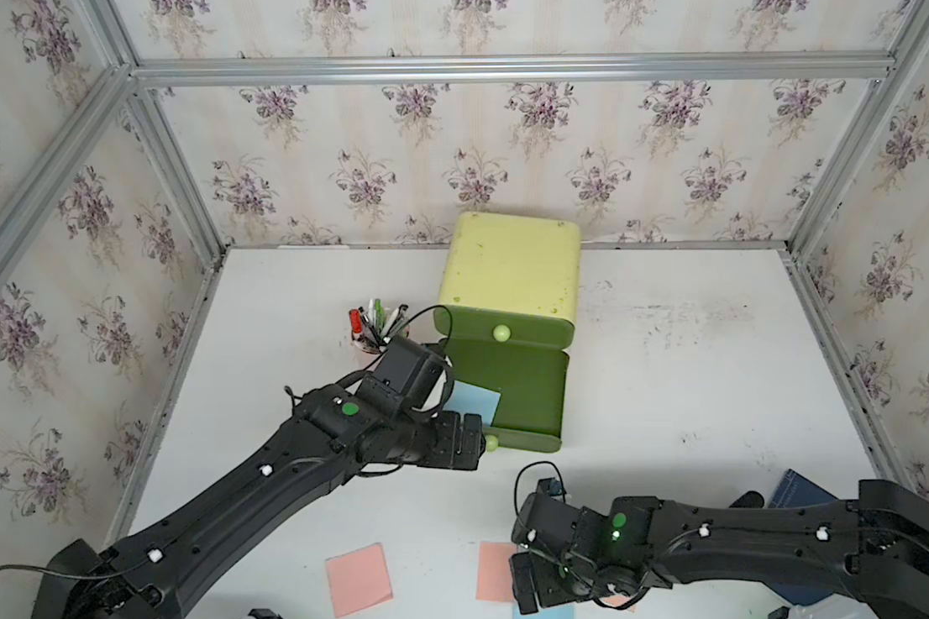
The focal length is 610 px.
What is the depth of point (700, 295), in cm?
116.1
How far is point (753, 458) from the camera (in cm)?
95.4
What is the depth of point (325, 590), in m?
0.825
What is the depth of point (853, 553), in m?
0.448
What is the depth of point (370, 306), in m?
0.968
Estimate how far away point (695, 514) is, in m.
0.557
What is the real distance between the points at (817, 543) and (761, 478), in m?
0.502
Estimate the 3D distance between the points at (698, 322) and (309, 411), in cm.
78.5
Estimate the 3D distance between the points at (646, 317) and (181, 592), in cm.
87.9
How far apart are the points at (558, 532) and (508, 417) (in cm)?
29.2
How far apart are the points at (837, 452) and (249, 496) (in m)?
0.874
